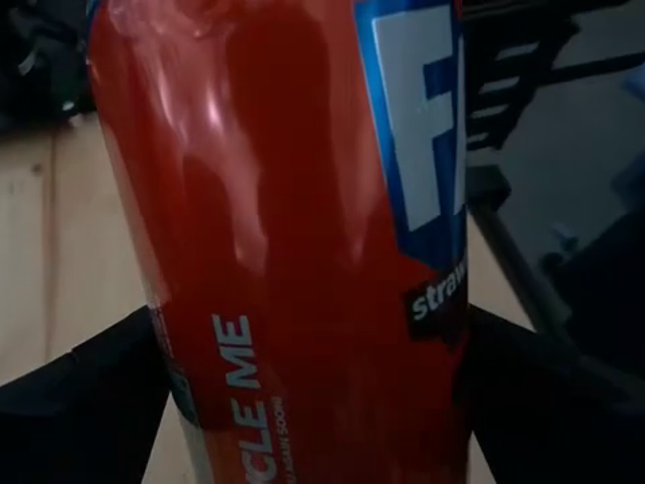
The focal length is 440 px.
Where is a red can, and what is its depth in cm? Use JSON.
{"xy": [282, 108], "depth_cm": 6.1}
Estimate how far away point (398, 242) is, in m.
0.067
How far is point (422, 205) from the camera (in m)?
0.067
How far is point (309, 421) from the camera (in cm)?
7.3
